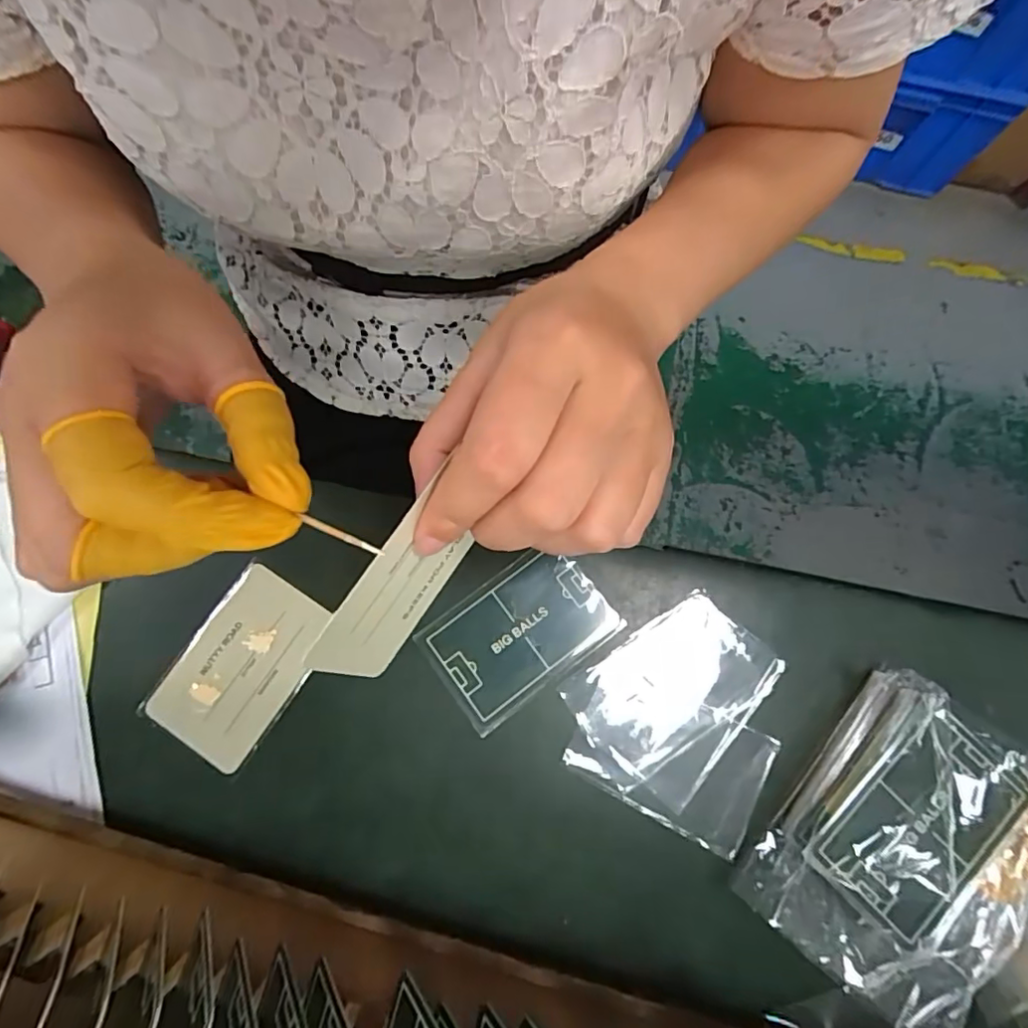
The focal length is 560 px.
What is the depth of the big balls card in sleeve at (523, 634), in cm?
27.2
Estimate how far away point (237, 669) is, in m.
0.262
